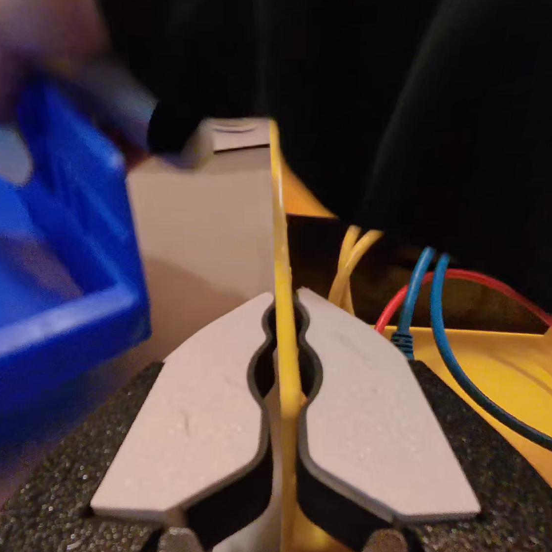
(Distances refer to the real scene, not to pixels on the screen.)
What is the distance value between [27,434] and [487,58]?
0.220 metres

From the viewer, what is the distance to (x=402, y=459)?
2.62 inches

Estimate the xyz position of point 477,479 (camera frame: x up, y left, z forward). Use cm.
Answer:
(-3.5, -3.4, 6.3)

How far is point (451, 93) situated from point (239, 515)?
9.2 cm

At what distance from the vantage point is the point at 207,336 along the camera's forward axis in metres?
0.102

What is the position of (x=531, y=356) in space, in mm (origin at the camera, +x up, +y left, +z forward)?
(-50, -156, 233)

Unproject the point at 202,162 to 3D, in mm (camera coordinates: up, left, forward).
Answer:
(51, 34, 194)

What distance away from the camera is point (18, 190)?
0.282 metres

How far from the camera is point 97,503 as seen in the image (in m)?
0.060

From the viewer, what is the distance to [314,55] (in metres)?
0.102

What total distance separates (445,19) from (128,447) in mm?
99

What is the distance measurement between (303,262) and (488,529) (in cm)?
18.5

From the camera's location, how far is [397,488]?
0.202 ft

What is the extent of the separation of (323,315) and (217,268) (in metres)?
0.204

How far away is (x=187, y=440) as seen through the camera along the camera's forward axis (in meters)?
0.071

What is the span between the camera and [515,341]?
0.240 metres

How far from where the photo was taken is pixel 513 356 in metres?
0.232
